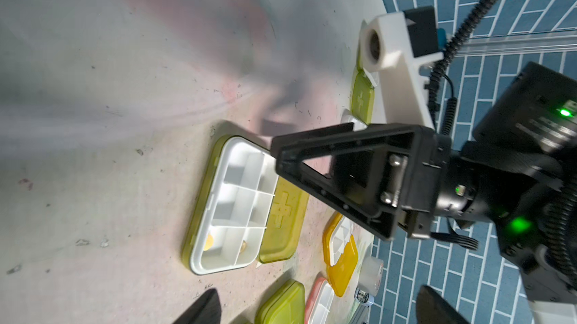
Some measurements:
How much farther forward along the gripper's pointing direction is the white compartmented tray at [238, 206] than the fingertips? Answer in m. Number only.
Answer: 0.096
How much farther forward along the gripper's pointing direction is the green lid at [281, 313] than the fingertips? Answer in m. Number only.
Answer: 0.092
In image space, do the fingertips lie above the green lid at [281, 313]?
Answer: yes
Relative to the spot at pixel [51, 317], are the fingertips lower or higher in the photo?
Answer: higher
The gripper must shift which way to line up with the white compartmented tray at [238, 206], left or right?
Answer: left
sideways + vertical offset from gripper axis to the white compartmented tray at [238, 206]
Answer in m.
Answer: 0.068 to the left, 0.033 down
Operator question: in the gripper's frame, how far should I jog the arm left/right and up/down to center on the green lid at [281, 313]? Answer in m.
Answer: 0.040 to the left, 0.167 down
